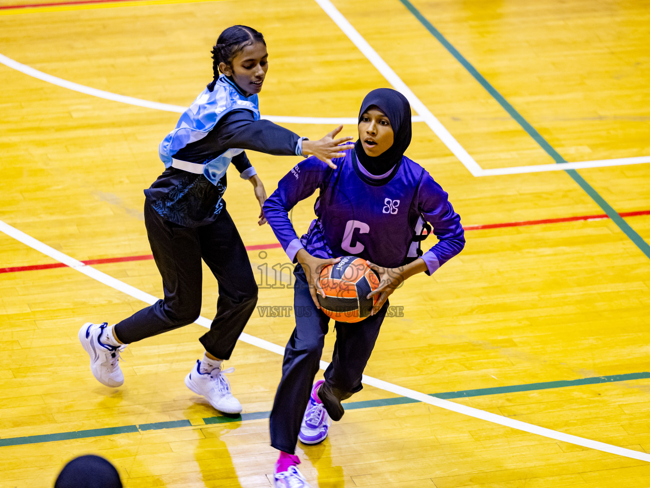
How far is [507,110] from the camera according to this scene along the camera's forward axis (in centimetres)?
1467

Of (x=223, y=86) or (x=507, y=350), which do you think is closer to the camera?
(x=223, y=86)

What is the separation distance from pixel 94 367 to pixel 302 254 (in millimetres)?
1944

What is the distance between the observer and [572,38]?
17.3 meters

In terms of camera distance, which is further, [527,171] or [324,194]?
[527,171]

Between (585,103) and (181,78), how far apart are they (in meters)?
3.85

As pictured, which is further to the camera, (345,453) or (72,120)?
(72,120)

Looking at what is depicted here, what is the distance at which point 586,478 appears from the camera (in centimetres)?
816

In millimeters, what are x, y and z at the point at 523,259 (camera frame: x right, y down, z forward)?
(1418, 107, 11315)

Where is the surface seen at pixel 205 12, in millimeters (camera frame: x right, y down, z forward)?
(-1323, -2560, 17552)

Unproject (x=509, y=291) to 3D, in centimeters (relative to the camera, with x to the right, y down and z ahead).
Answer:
(125, 32, 1071)

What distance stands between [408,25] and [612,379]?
8.82 meters

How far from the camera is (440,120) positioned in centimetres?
1428

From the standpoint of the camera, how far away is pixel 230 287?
8103mm

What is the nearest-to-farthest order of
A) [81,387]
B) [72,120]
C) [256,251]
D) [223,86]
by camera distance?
[223,86] → [81,387] → [256,251] → [72,120]

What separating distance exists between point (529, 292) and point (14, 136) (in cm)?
488

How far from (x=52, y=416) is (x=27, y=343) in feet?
3.35

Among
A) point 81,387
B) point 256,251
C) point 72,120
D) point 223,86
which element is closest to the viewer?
point 223,86

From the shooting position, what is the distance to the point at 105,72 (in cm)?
1518

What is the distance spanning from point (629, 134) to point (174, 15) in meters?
5.65

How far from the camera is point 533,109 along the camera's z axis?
1474 centimetres

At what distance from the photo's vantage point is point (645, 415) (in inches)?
353

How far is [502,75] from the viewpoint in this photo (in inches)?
624
